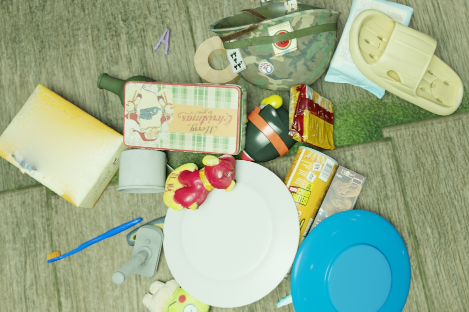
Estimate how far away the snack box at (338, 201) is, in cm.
80.3
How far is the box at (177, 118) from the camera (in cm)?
76.0
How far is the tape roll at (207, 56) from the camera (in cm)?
86.5
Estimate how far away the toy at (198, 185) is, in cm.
75.5
